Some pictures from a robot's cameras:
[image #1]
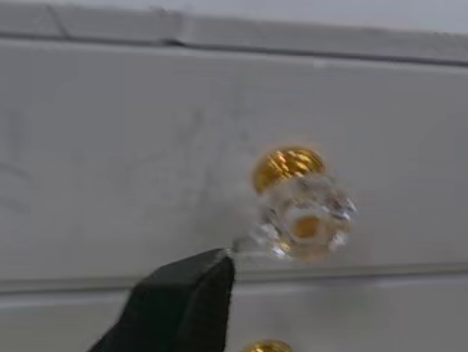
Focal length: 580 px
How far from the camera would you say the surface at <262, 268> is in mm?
124 millimeters
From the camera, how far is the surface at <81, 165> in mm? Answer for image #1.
107 millimeters
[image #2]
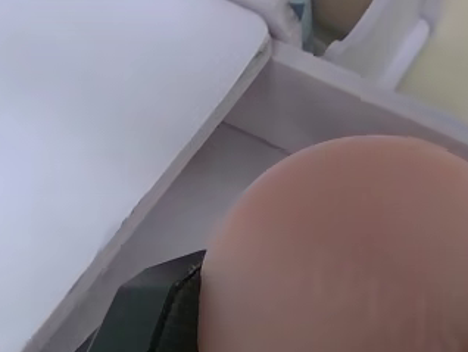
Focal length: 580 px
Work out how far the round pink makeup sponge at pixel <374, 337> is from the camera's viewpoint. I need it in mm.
74 millimeters
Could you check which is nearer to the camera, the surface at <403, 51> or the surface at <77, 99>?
The surface at <77, 99>
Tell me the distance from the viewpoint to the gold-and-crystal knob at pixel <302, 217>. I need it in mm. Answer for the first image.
106 millimeters
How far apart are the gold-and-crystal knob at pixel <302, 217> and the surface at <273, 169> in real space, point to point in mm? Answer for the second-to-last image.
11 millimeters
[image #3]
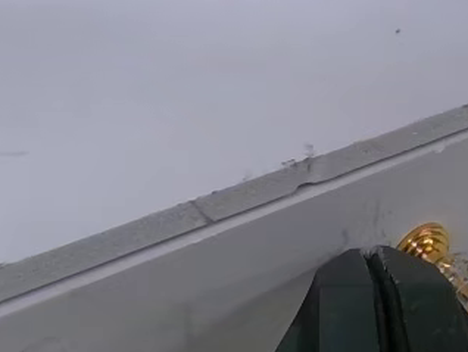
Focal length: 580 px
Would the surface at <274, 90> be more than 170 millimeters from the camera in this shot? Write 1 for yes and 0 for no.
0
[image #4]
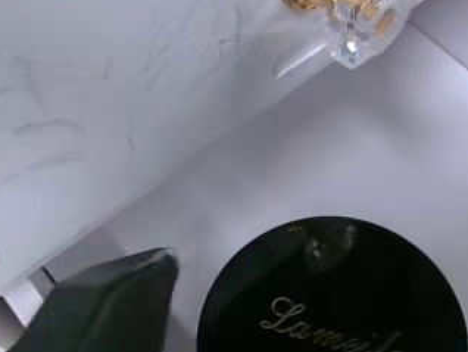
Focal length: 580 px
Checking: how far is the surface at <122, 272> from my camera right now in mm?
86 millimeters
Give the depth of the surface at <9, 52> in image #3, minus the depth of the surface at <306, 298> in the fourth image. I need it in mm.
25 millimeters
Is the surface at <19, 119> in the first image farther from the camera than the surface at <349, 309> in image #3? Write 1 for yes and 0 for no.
1
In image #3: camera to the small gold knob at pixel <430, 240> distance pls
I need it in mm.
106 millimeters
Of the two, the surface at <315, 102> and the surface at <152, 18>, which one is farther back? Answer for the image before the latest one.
The surface at <152, 18>
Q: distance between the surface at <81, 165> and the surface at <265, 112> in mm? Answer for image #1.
34 millimeters
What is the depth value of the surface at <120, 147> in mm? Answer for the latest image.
93 millimeters
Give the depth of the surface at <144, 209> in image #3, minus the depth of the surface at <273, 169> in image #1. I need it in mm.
-30 millimeters
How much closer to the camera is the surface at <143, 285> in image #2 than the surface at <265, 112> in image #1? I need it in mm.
27 millimeters
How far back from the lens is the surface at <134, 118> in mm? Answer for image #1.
104 millimeters
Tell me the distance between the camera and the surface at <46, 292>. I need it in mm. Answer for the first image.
123 millimeters
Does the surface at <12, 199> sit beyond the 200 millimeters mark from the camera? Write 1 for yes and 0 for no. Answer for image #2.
0
